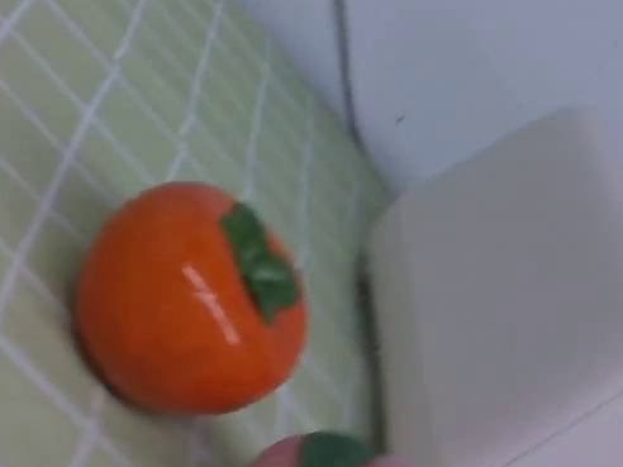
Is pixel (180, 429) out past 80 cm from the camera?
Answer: no
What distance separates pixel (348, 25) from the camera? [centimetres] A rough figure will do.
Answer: 77 cm
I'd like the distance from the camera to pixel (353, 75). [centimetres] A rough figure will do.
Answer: 79 cm
